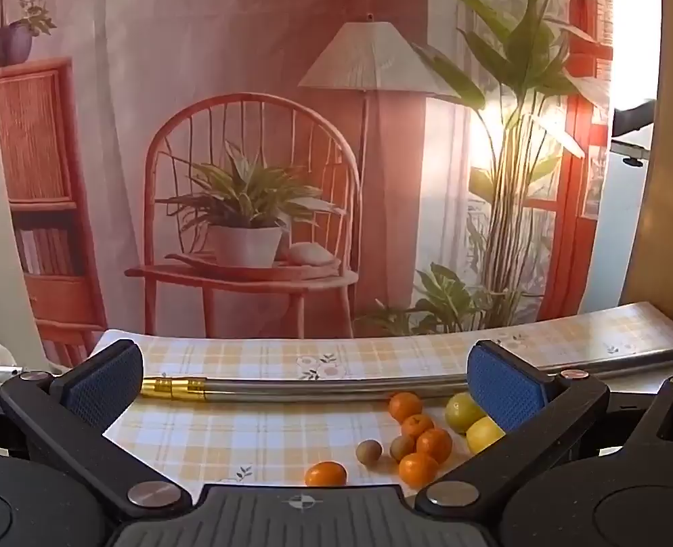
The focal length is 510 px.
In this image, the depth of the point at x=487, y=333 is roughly 75 centimetres.
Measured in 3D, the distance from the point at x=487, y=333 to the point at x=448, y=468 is 31 centimetres.
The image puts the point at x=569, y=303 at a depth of 101 centimetres.
